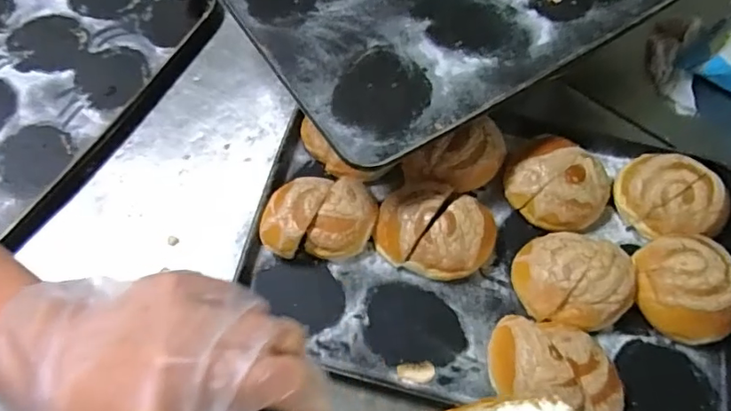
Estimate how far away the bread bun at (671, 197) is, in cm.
67.3
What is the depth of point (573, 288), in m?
0.60
